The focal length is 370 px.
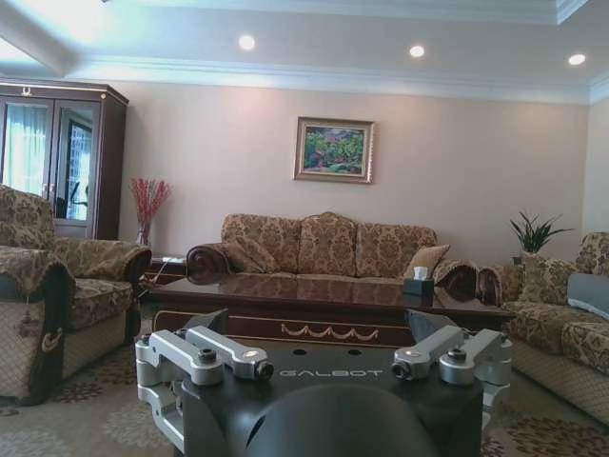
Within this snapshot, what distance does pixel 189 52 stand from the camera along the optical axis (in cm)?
366.7

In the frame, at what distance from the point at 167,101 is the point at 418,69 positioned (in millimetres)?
2574

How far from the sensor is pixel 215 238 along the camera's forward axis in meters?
3.839

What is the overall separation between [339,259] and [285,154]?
47.88 inches

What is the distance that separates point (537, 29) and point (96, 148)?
3.910 m

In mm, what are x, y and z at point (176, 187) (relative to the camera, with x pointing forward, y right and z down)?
(3843, -1274, -450)

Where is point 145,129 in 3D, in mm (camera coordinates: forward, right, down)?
(3847, -1605, -1045)

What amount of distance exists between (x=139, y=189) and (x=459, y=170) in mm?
3192

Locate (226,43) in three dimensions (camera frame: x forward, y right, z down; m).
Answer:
(3.442, -0.677, -1.741)

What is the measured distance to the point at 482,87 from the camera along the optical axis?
3799 mm

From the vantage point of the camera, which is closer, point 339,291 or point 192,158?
point 339,291

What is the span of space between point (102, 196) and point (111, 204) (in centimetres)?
19.0

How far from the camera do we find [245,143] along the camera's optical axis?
383.3cm

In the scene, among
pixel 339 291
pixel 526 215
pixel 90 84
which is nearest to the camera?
pixel 339 291

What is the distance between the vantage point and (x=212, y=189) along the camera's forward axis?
3.840 meters

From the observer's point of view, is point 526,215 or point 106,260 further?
point 526,215

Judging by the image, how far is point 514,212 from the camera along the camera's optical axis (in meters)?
3.776

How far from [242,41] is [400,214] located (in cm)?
224.6

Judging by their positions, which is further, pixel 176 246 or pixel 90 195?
pixel 176 246

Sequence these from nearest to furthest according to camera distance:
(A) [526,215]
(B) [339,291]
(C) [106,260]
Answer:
(B) [339,291] < (C) [106,260] < (A) [526,215]

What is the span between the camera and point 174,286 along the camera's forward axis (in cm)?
186.5

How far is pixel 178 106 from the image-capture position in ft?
12.610

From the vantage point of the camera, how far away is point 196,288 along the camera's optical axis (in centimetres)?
181.4
